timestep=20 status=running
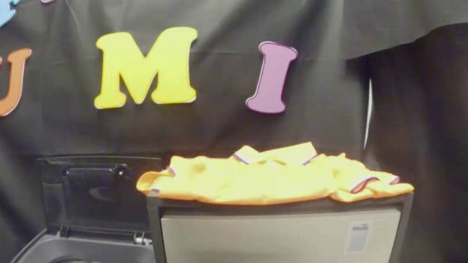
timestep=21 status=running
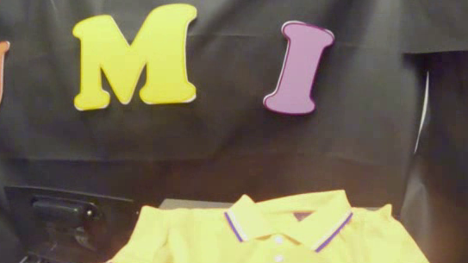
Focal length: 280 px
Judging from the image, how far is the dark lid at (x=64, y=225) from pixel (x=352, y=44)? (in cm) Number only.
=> 85.2
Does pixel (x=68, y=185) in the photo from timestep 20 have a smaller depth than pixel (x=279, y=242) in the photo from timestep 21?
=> no
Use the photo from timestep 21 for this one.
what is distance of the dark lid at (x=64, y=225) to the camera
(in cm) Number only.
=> 47.8
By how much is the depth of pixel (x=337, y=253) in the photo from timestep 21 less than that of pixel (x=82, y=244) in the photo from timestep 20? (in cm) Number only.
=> 32.4
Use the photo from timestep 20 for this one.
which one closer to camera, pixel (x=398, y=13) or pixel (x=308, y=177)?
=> pixel (x=308, y=177)
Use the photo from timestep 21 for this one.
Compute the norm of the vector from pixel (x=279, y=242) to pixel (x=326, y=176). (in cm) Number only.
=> 47.7
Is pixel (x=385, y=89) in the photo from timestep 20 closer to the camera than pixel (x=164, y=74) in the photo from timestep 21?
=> no
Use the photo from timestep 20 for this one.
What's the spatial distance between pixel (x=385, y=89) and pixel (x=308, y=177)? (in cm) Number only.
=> 69.9
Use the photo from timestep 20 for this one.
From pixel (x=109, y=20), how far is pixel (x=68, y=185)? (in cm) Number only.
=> 69.1
